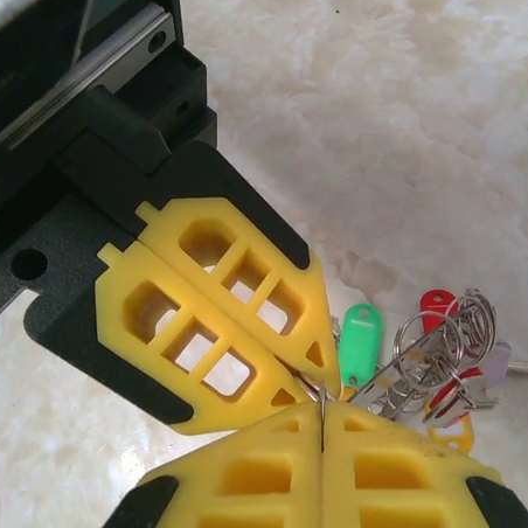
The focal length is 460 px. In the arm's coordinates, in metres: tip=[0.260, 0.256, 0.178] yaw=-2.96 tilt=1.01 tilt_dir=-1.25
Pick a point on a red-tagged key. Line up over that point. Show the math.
Red-tagged key: pixel (436, 300)
Spot straight below the gripper: (393, 488)
Gap right in the image ≈ 0.035 m
Gap up in the image ≈ 0.099 m
Image right, in the arm's axes = (cos(yaw), sin(yaw)) = (cos(-2.96), sin(-2.96)) = (-0.984, -0.181)
Image up, in the arm's axes = (-sin(yaw), cos(yaw)) = (0.181, -0.984)
Move = gap right × image right + gap up × image up = 0.035 × (-0.984, -0.181) + 0.099 × (0.181, -0.984) = (-0.017, -0.104) m
Goal = tip + move = (0.260, 0.256) + (-0.017, -0.104) = (0.243, 0.152) m
Length of the move = √((-0.017)² + (-0.104)²) = 0.105 m
Lined up already (within 0.02 m)? 0.105 ≥ 0.02, so no
